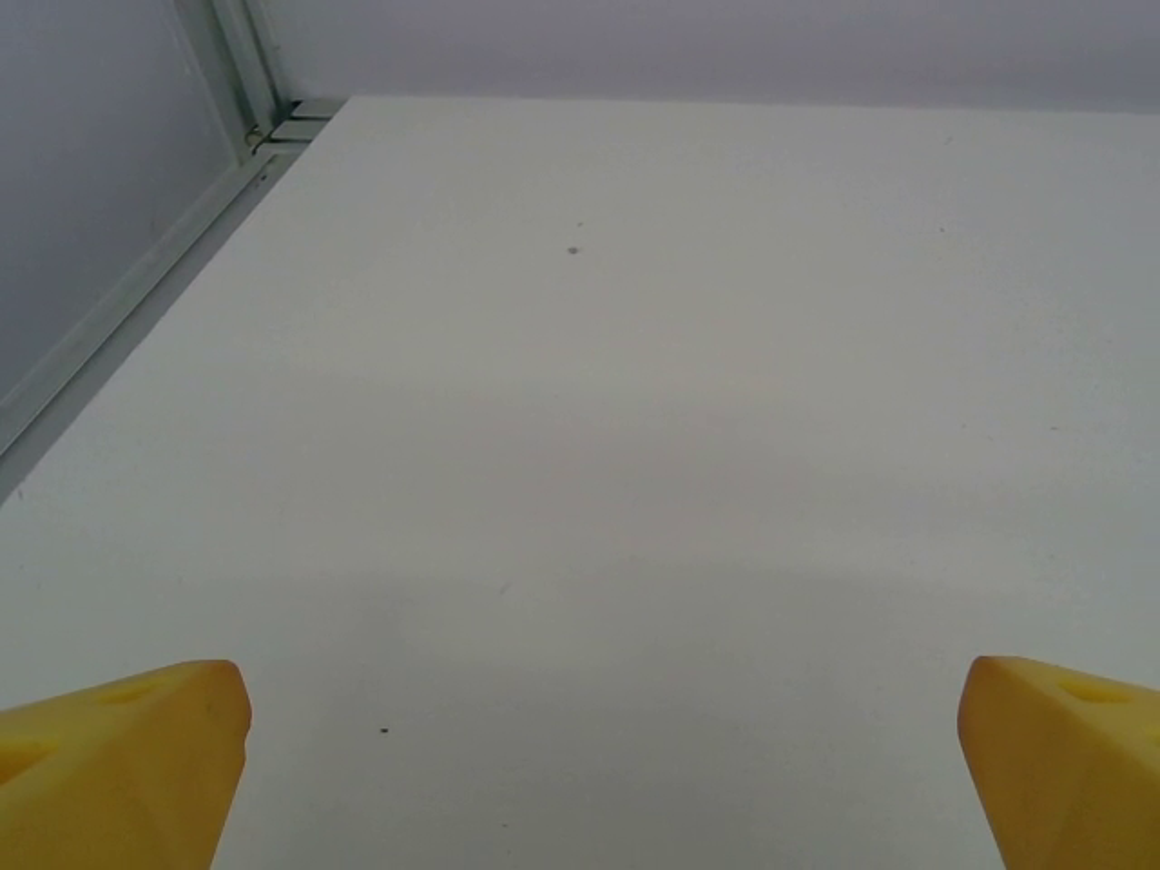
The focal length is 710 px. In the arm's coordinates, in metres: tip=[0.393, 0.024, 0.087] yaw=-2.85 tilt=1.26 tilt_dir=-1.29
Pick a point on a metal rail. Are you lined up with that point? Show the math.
Metal rail: at (127, 309)
Going straight down, the gripper lands at: (581, 855)
Error right in the picture ≈ -0.194 m
Error up in the picture ≈ 0.206 m
Picture right, in the arm's axes = (cos(yaw), sin(yaw)) = (cos(-2.85), sin(-2.85)) = (-0.958, -0.287)
Picture up, in the arm's axes = (-sin(yaw), cos(yaw)) = (0.287, -0.958)
Move = error right * picture right + error up * picture up = -0.194 * (-0.958, -0.287) + 0.206 * (0.287, -0.958) = (0.245, -0.142) m
Goal = tip + move = (0.393, 0.024) + (0.245, -0.142) = (0.638, -0.118) m
Distance to move = sqrt(0.245^2 + (-0.142)^2) = 0.283 m
Lined up (within 0.02 m)? 0.283 >= 0.02, so no
